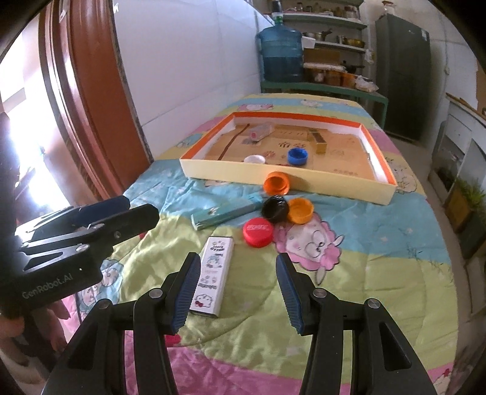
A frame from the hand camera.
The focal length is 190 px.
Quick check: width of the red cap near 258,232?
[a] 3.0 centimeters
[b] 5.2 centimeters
[a] 3.0 centimeters
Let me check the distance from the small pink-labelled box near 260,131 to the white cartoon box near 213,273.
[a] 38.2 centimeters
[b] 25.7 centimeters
[b] 25.7 centimeters
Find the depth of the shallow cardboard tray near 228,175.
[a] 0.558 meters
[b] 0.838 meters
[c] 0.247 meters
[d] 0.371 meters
[c] 0.247 meters
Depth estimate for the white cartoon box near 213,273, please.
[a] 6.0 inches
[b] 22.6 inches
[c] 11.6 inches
[a] 6.0 inches
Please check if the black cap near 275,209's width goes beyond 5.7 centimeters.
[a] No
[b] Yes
[a] No
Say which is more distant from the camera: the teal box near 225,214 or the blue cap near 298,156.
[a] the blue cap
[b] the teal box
[a] the blue cap
